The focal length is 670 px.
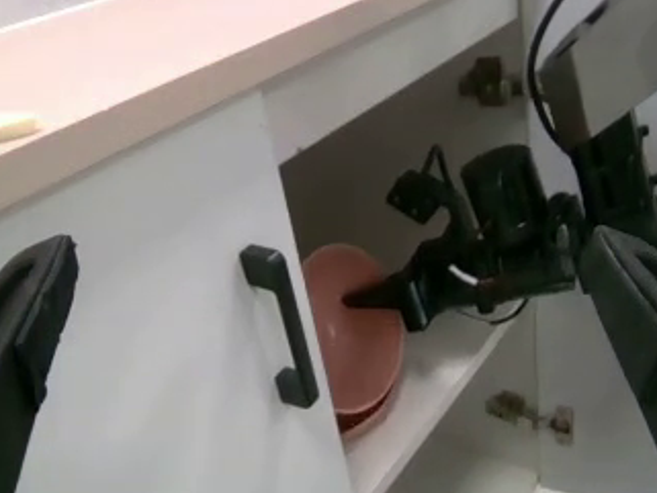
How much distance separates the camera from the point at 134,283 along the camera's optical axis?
0.914 feet

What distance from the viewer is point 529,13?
63.6 centimetres

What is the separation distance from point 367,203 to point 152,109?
56.9 centimetres

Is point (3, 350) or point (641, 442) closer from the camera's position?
point (3, 350)

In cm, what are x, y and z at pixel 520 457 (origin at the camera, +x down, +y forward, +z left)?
(27.5, 86.7, -24.8)

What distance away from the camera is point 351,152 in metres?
0.810

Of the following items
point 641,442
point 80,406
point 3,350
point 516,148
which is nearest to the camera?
point 3,350

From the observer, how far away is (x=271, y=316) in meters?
0.360

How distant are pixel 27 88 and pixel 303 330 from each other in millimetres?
187

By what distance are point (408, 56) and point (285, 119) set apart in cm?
14.4

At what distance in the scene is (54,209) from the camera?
24.3 centimetres

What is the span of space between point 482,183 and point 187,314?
313mm

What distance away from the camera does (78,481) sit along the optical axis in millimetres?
264

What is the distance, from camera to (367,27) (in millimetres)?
389

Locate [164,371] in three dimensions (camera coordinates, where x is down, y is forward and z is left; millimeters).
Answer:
(57, 298, 75)

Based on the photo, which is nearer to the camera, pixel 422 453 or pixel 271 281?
pixel 271 281

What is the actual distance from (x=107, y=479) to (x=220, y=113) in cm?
17.0

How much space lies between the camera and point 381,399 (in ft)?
1.938

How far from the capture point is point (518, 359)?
31.73 inches

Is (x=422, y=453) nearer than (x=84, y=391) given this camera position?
No

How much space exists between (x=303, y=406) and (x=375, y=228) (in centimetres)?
47.7

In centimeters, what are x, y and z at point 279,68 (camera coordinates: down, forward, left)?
(-8.5, 33.0, 2.4)

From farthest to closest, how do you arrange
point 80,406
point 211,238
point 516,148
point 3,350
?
1. point 516,148
2. point 211,238
3. point 80,406
4. point 3,350
